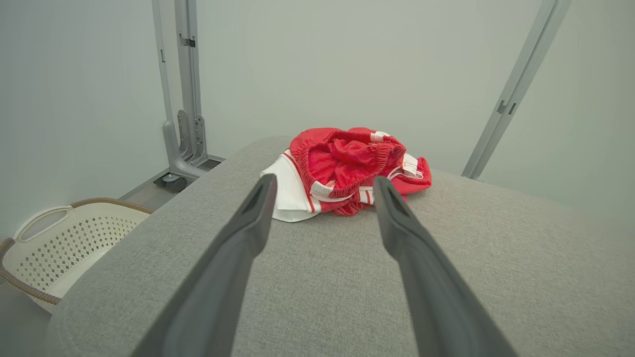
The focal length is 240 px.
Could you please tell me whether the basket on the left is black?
No, the basket on the left is cream-coloured with a brownish rim.

How far away from the viewer does the garment at pixel (x=347, y=173) sit?
294 millimeters

Find the distance between the point at (x=272, y=94) and the camera.
771 millimeters

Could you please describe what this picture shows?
A gripper's two grey fingers point towards a crumpled red and white garment on a grey fabric-covered surface, with a cream perforated basket to the left and pale panels behind.

